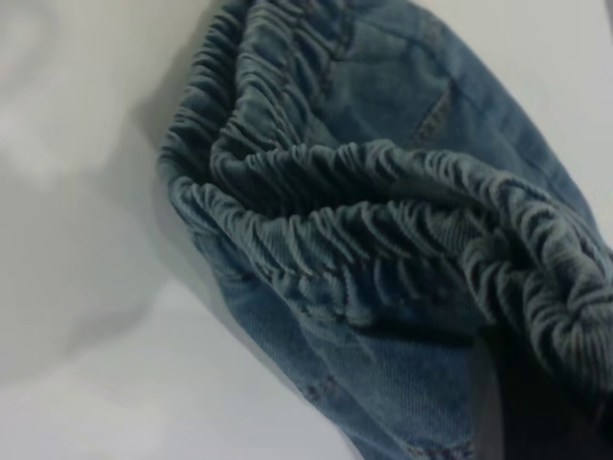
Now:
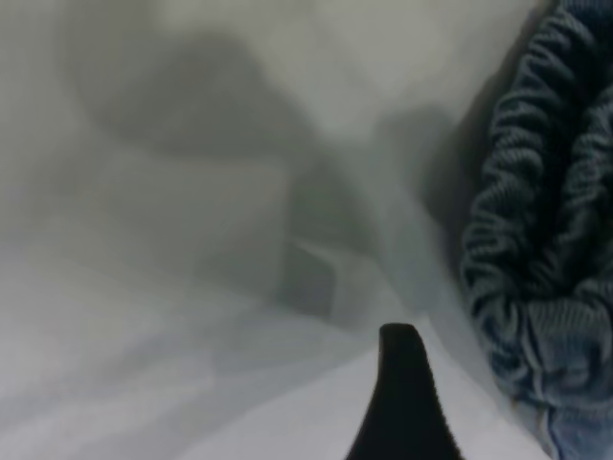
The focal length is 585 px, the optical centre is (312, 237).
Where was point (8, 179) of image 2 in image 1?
out of view
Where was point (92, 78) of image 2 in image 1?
out of view
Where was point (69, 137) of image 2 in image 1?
out of view
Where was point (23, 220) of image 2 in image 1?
out of view
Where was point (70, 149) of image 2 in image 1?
out of view
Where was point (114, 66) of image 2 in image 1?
out of view
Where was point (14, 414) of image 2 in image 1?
out of view
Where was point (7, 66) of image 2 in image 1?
out of view
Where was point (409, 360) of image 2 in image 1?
on the gripper
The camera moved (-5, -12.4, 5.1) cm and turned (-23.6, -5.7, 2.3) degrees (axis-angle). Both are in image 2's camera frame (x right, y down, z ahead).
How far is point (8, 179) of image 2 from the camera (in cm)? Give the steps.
Same point in image 1: out of view, so can't triangulate
Estimated depth ≈ 8.2 cm
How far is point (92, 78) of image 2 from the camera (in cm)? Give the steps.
Same point in image 1: out of view, so can't triangulate
Estimated depth ≈ 8.3 cm
